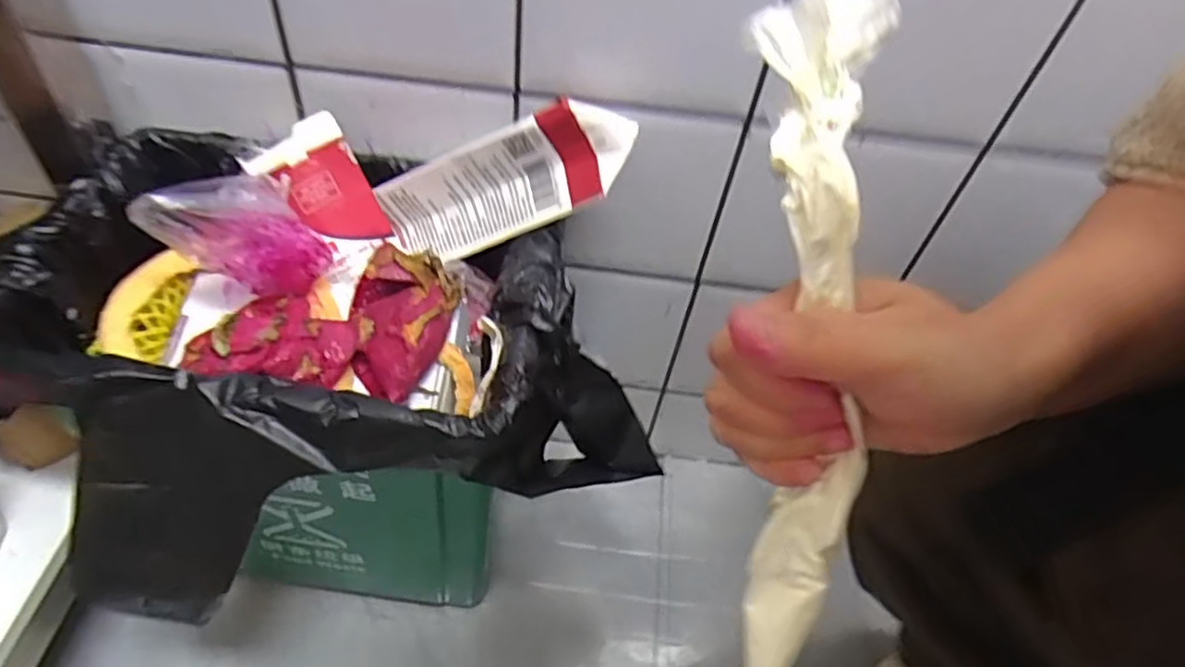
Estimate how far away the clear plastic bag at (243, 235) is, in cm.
42.7
